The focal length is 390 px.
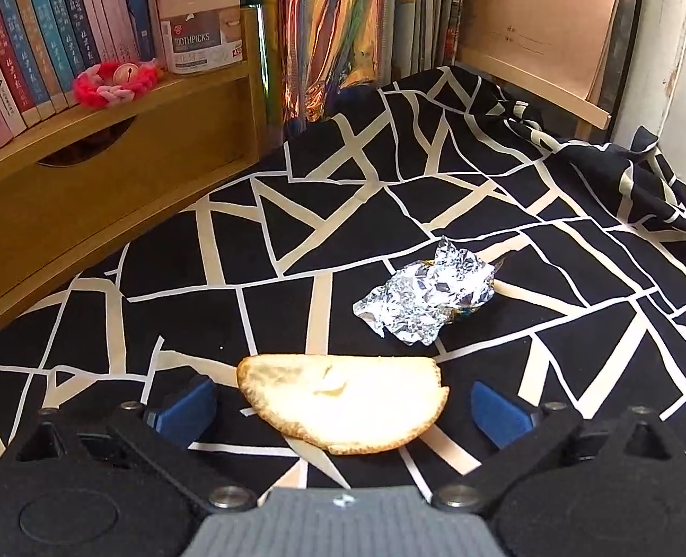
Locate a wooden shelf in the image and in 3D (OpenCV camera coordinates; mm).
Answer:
(84, 199), at (-155, -49, 197)

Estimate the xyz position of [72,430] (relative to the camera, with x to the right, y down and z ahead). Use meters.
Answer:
(-0.058, 0.032, 0.065)

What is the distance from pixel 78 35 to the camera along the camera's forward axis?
0.559 ft

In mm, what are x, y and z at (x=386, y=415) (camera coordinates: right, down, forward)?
(15, 47, 130)

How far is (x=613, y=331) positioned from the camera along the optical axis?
16.6 centimetres

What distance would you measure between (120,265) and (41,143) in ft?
0.275

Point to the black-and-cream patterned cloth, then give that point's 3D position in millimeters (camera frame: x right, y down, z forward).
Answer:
(588,374), at (110, 42, 148)

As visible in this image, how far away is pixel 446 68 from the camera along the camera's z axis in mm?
303

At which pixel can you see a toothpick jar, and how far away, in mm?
(199, 19), 182 mm

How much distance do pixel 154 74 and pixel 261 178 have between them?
0.095 m

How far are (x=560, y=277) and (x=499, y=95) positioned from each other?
0.206 meters

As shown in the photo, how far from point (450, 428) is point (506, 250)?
0.117 m

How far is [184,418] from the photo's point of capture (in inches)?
4.12

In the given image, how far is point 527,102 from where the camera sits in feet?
0.990

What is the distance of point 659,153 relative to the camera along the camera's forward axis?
0.227 meters

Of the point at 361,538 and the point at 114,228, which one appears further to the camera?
the point at 114,228

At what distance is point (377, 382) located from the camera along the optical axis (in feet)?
0.461

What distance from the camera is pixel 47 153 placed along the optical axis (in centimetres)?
16.0

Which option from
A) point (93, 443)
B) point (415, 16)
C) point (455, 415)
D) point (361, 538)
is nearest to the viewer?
point (361, 538)

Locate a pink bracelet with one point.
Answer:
(111,80)

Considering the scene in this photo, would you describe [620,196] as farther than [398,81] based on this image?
No
